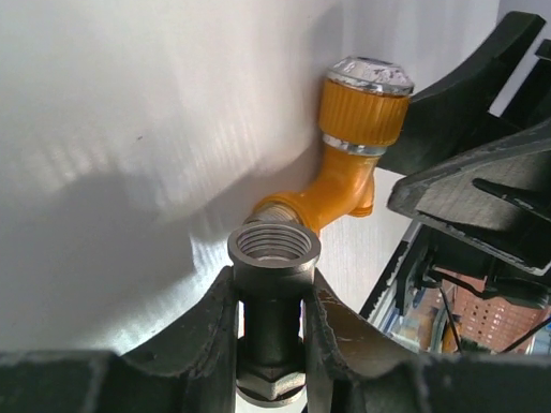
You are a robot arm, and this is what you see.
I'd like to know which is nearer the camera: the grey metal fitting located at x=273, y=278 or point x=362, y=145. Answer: the grey metal fitting located at x=273, y=278
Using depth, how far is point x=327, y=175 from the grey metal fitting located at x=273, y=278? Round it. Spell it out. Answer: ten centimetres
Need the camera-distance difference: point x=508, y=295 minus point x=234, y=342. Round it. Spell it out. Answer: thirty centimetres
